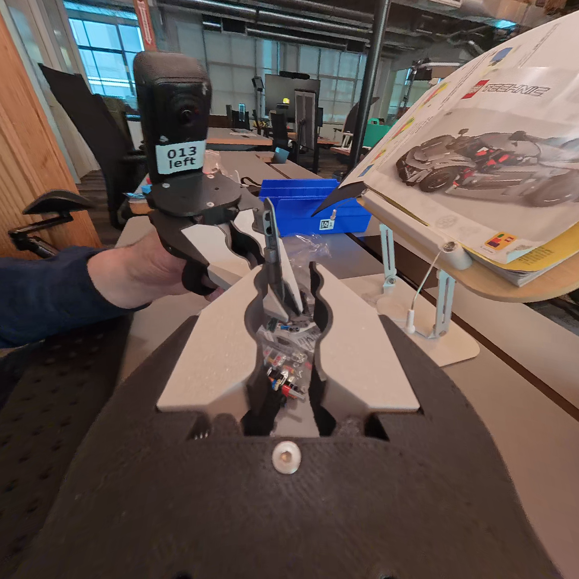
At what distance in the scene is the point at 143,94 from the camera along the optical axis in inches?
5.83

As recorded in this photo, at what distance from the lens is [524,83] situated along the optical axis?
26.7 centimetres

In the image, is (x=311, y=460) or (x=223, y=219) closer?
(x=311, y=460)

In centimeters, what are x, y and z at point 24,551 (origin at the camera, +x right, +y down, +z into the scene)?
(-17.9, 17.7, 16.4)

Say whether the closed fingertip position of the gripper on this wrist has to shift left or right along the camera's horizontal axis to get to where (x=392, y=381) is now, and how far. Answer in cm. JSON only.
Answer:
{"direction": "right", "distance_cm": 2.9}

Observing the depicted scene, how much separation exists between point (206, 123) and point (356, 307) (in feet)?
0.591

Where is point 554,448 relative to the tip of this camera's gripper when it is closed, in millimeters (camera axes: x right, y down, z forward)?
(281, 183, 105)

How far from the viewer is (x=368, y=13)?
4370 mm

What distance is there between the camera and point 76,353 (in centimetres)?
29.4

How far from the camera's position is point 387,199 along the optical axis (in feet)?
1.110

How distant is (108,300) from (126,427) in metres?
0.309

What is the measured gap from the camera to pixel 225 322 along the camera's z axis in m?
0.090

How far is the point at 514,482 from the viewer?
230 millimetres

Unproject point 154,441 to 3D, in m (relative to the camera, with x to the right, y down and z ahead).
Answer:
(-0.031, 0.035, 0.055)

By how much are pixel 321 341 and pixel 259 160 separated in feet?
5.292

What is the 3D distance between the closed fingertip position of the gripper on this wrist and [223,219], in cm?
9.4

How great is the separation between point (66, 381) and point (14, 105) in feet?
2.037

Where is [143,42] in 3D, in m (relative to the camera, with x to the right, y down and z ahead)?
(-2.126, -3.602, 3.549)

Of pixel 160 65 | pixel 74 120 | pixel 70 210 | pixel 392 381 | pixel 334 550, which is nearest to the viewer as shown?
pixel 334 550

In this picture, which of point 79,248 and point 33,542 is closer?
point 33,542

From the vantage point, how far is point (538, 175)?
21.7 centimetres

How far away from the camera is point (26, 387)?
0.852 feet

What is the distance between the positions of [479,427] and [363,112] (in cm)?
123.1

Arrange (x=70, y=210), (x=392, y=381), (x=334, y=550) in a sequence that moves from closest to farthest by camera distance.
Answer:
(x=334, y=550) → (x=392, y=381) → (x=70, y=210)

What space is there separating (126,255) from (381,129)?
334.3cm

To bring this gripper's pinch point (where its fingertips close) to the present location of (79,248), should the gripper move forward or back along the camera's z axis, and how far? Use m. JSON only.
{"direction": "forward", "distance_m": 0.156}

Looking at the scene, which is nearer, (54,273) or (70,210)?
(54,273)
